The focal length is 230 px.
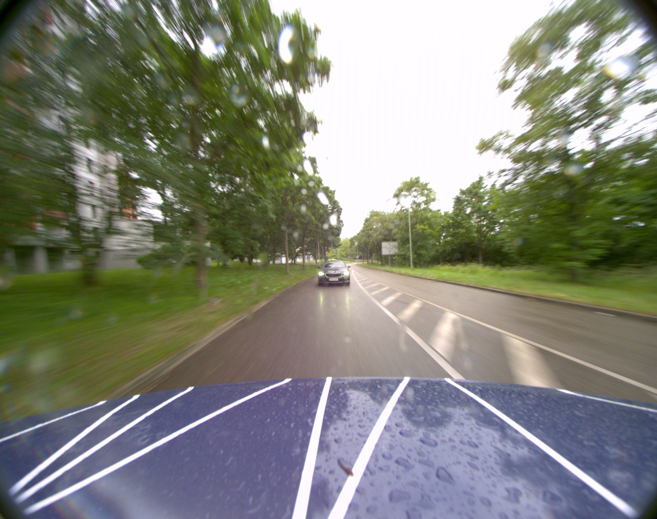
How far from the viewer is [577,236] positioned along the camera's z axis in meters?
9.65

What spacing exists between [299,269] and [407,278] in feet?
42.0

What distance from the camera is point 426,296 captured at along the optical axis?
366 inches

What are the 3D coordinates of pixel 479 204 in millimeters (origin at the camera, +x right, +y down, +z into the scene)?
(16665, -6380, 25749)

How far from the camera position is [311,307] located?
26.2 feet

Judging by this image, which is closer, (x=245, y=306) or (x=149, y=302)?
(x=149, y=302)

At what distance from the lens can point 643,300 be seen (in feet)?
21.9

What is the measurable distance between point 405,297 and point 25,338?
9.42 meters

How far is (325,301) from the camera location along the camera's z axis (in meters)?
8.80

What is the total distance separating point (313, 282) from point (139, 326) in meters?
12.4

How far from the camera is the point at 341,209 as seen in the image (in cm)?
2632

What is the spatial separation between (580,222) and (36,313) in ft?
56.6

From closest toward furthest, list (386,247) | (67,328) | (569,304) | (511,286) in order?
(67,328) < (569,304) < (511,286) < (386,247)

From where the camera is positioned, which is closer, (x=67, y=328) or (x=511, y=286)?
(x=67, y=328)

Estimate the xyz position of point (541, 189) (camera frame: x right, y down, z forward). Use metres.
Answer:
(9.51, -3.27, 10.36)

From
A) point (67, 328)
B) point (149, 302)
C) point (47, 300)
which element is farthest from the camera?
point (149, 302)

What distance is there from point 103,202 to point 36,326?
3.02 metres

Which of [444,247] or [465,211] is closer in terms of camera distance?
[465,211]

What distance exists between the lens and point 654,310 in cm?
572

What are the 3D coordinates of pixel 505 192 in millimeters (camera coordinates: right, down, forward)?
(8518, -3342, 11190)

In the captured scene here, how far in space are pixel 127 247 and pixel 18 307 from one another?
204cm

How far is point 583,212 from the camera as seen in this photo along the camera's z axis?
9845 mm

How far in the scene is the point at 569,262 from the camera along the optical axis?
9.97 metres
